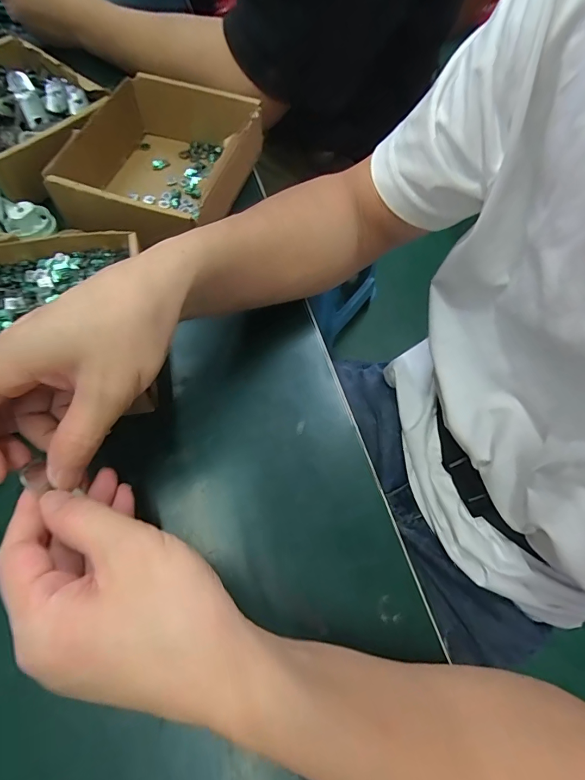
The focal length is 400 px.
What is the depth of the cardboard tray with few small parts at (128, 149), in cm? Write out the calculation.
Opposite edges: (43, 170), (253, 170)
True size ≈ 19.7 cm
Size in pixels = 253 − 43 = 210 px
Depth = focal length × true size ÷ size in pixels = 400 × 19.7 ÷ 210 = 37.5 cm
